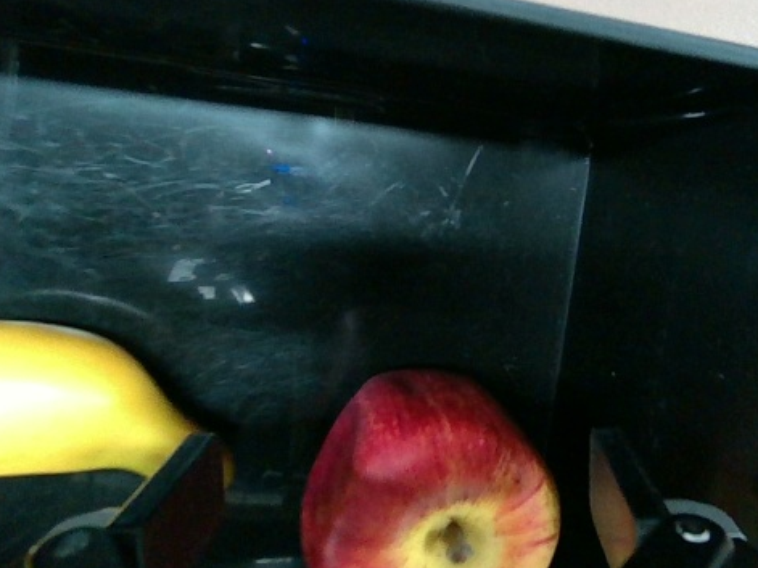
| depth reading for the red apple (cm) | 15.4 |
| the banana lateral offset from the jaws (cm) | left 9.7 |
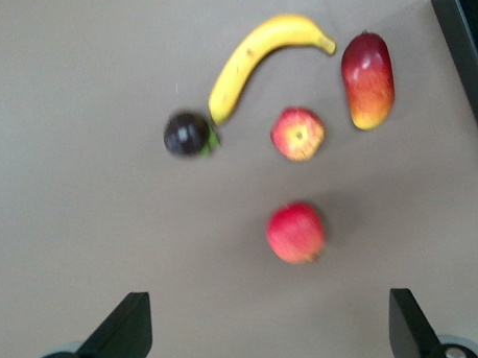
| depth reading for the red apple at pixel x=299, y=130 (cm) | 50.9 |
| the red apple at pixel x=299, y=130 lateral offset from the jaws (cm) | right 1.0 |
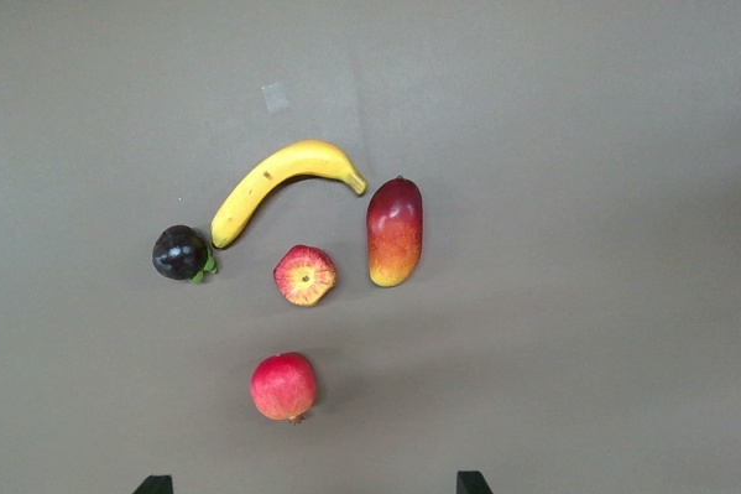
| depth reading for the red fruit at pixel x=283, y=380 (cm) | 55.2 |
| the banana lateral offset from the jaws (cm) | left 3.8 |
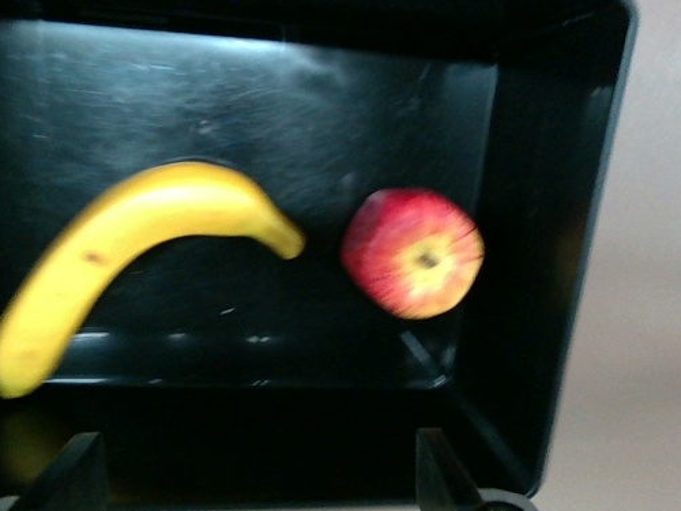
| depth reading for the banana at pixel x=176, y=199 (cm) | 26.9 |
| the box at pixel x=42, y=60 lateral offset from the jaws (cm) | left 12.5 |
